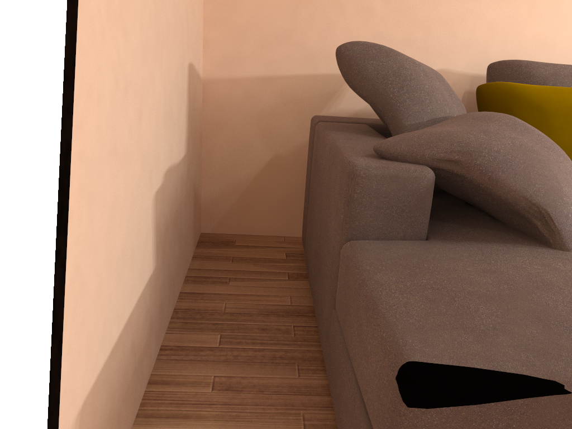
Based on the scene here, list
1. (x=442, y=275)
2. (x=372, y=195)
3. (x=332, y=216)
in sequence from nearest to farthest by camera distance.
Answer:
1. (x=442, y=275)
2. (x=372, y=195)
3. (x=332, y=216)

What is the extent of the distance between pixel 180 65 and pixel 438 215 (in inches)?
44.7

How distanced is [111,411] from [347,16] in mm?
2217

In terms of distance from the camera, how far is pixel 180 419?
146 centimetres

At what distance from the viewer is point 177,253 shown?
2100 millimetres

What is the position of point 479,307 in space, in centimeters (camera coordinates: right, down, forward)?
(41, 20, 104)

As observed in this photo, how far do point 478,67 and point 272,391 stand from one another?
210cm

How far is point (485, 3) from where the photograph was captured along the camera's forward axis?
2.63 m

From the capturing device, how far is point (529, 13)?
2658 millimetres

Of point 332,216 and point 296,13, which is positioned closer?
point 332,216

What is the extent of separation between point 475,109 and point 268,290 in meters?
1.58

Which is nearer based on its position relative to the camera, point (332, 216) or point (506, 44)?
point (332, 216)

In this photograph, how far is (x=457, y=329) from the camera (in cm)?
96

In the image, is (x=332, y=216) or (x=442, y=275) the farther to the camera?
(x=332, y=216)

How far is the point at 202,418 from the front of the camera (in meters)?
1.47

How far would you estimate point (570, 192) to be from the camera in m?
1.44

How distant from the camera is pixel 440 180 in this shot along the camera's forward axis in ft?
5.10

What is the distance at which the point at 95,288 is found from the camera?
1.04 meters

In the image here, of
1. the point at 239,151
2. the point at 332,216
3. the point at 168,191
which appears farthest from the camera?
the point at 239,151

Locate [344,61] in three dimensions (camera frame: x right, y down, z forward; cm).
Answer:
(23, -59, 191)

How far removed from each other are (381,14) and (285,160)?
3.06 feet

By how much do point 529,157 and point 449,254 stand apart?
41 centimetres

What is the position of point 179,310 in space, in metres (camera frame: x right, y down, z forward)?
(-0.45, 0.40, 2.07)
